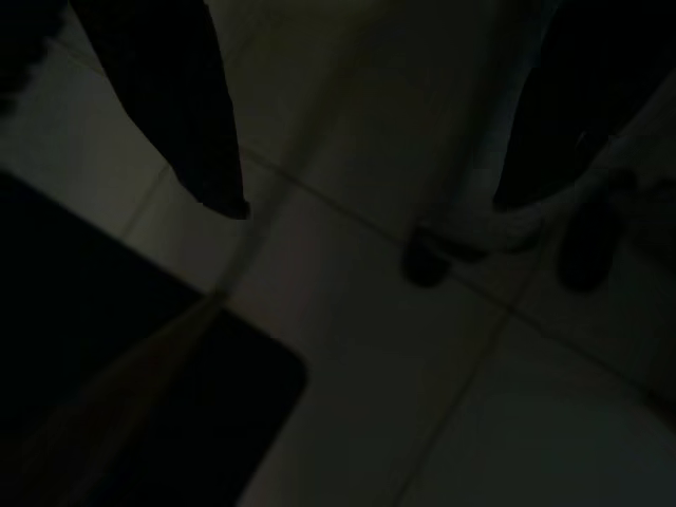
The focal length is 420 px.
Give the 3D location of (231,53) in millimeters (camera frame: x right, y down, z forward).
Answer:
(-176, -357, 704)

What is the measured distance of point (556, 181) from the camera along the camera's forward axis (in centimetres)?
8.7

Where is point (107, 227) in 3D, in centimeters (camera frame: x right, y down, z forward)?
(-39.1, -6.0, 71.1)

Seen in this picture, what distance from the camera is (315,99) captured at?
69.1 centimetres

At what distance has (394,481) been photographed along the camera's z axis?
2.179 ft

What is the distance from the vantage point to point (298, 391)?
0.680 meters

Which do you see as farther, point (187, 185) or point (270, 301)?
point (270, 301)

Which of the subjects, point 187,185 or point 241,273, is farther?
point 241,273

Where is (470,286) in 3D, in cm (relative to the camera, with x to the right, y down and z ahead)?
(21.6, 3.9, 66.3)

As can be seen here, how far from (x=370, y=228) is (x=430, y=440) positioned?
1.160 ft

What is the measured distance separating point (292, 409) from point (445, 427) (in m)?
0.248

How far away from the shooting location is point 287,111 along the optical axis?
694 millimetres

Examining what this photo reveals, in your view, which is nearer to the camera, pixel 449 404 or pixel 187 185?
pixel 187 185

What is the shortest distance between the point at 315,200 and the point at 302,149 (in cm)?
8.7

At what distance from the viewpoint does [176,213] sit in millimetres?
704

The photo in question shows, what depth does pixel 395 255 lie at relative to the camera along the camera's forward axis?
676mm

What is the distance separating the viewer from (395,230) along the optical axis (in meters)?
0.677

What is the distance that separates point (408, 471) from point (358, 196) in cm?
45.0

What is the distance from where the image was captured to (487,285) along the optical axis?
0.661 metres

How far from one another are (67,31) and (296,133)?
0.467m

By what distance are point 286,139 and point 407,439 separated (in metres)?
0.527
